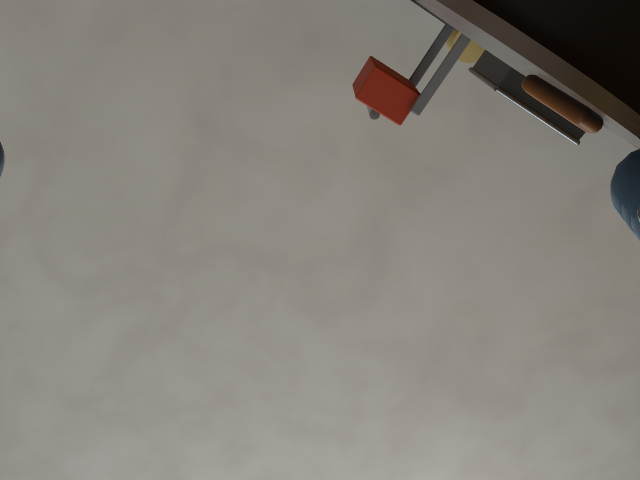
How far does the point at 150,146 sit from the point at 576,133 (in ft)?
4.59

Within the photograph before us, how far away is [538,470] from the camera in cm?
237.3

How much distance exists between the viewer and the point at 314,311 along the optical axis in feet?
6.61

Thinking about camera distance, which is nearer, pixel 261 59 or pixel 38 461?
pixel 261 59

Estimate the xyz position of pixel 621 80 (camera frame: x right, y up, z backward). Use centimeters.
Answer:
(5.4, 2.9, -10.0)

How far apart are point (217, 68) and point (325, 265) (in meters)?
0.73

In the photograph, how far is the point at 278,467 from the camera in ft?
7.76

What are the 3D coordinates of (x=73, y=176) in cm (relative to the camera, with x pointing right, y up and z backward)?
(-78.7, 20.3, -178.4)

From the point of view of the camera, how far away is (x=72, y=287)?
196.9cm

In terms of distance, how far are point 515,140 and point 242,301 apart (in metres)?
1.06

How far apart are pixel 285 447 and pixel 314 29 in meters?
1.63

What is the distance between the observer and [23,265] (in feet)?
6.33

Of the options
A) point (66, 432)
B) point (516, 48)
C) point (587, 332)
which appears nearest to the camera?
point (516, 48)

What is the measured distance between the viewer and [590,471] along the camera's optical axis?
237.6 centimetres

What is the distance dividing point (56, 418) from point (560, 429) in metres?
2.04

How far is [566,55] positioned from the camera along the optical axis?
98mm

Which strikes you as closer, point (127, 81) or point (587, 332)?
point (127, 81)

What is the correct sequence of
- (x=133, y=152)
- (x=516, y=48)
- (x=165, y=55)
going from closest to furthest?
(x=516, y=48)
(x=165, y=55)
(x=133, y=152)

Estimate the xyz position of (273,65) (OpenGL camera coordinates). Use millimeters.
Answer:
(-136, 509, -1631)

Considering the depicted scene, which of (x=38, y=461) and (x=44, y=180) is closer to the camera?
(x=44, y=180)

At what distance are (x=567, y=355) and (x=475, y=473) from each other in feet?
2.24

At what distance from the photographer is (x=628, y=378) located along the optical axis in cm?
215.0

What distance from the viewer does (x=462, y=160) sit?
1.76 meters
